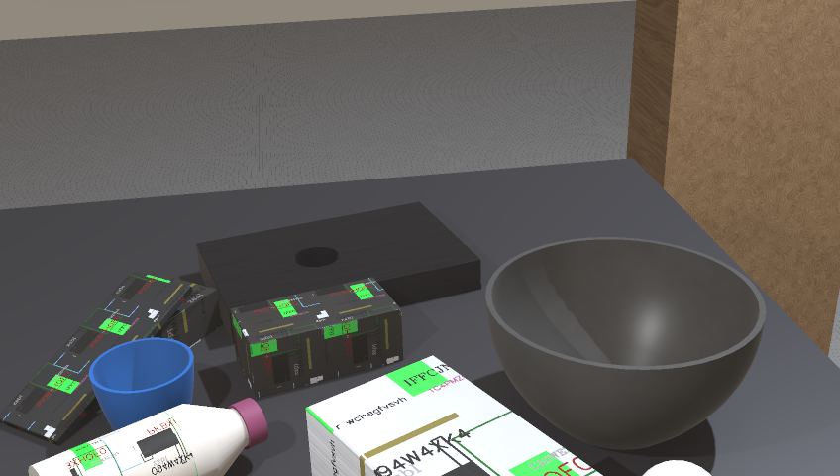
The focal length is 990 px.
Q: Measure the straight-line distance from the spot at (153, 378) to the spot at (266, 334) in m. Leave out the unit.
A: 0.086
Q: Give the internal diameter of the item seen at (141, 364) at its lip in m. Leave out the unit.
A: 0.063
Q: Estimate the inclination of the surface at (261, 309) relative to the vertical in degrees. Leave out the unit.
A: 90
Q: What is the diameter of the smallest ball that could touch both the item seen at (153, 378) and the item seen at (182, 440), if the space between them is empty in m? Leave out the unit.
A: 0.018
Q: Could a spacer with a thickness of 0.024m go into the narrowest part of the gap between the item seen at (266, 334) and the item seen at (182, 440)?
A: Yes.
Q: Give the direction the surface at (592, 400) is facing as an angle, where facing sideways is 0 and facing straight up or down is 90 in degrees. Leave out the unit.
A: 13
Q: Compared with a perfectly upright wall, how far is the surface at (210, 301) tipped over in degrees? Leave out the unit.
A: 0
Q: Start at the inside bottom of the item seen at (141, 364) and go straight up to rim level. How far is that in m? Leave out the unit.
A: 0.047
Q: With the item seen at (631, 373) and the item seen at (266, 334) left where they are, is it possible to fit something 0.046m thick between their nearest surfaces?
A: Yes.
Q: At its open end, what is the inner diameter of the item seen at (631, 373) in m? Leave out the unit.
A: 0.169
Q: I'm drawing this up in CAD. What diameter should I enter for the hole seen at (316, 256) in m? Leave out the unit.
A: 0.039
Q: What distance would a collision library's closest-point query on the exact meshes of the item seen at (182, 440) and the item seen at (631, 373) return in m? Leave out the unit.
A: 0.152
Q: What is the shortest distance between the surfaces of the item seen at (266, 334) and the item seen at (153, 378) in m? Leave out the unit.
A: 0.039
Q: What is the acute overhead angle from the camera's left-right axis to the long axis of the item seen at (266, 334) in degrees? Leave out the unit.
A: 24
